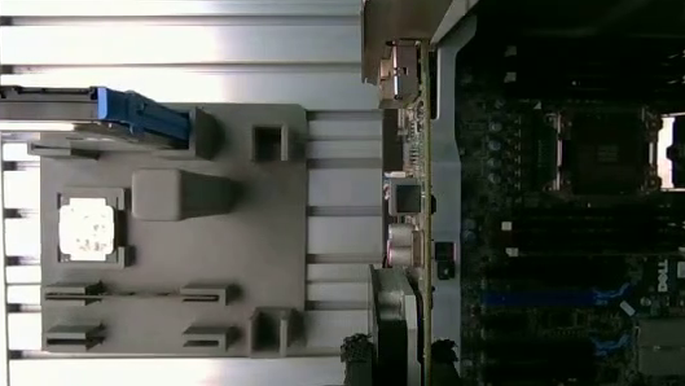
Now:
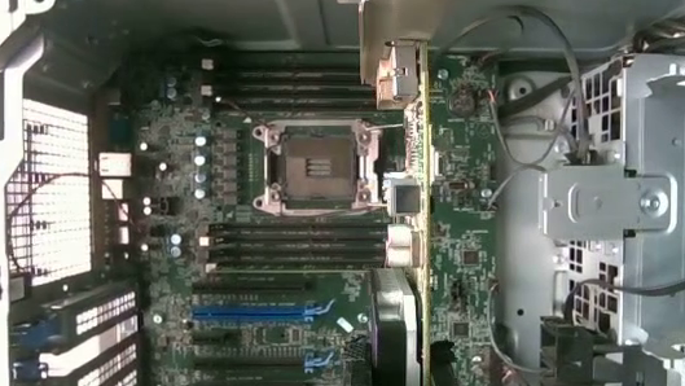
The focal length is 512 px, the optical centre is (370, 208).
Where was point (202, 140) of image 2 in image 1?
[498, 126]
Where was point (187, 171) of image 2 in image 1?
[477, 157]
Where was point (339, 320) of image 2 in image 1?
[622, 304]
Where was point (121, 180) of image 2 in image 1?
hidden
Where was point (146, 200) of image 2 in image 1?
hidden
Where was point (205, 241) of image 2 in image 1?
[508, 225]
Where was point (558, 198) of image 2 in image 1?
out of view
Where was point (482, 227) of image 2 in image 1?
out of view
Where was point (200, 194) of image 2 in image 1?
[494, 180]
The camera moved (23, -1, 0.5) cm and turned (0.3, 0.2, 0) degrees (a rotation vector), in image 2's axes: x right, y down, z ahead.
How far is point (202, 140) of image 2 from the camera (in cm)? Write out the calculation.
Same point in image 1: (498, 126)
Lens distortion: small
Corrected for the turn = (498, 126) rotated by (-0.3, -0.2, 0) degrees = (496, 129)
Shift in x = 496 - 202 = 294 px
Pixels from centre = 496 - 370 = 126 px
Depth = (focal length × move right - pixels from centre × move ahead) / shift = (512 × 23 - 126 × 0.5) / 294 = (11776 - 63) / 294 = 11713 / 294 = 39.8 cm
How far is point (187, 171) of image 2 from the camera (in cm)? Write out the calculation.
Same point in image 1: (477, 157)
Lens distortion: small
Corrected for the turn = (477, 157) rotated by (-0.3, -0.2, 0) degrees = (475, 160)
Shift in x = 475 - 187 = 288 px
Pixels from centre = 475 - 370 = 105 px
Depth = (focal length × move right - pixels from centre × move ahead) / shift = (512 × 23 - 105 × 0.5) / 288 = (11776 - 52.5) / 288 = 11723.5 / 288 = 40.7 cm
